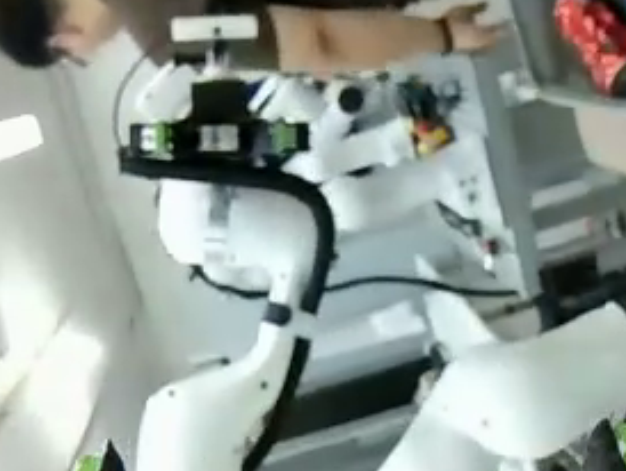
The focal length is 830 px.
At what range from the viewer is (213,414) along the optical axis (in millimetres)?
834

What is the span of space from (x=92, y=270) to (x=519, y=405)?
4502 millimetres

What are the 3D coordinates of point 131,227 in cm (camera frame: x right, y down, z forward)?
(-126.6, -5.6, 573.6)

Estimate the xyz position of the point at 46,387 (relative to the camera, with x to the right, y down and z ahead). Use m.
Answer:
(-1.201, 0.686, 3.604)

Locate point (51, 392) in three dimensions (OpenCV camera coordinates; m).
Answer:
(-1.201, 0.719, 3.668)

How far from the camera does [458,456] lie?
0.789 m

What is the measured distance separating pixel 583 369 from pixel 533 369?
5.4 centimetres

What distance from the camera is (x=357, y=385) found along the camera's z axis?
578.8cm

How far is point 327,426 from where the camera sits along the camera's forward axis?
573.1 cm

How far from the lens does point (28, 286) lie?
3.784 m

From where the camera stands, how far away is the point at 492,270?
85.90 inches

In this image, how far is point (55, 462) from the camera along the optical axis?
3.417 metres

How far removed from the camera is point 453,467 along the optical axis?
79.1cm

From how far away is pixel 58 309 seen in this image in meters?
4.089

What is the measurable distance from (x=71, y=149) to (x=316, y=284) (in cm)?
479.6
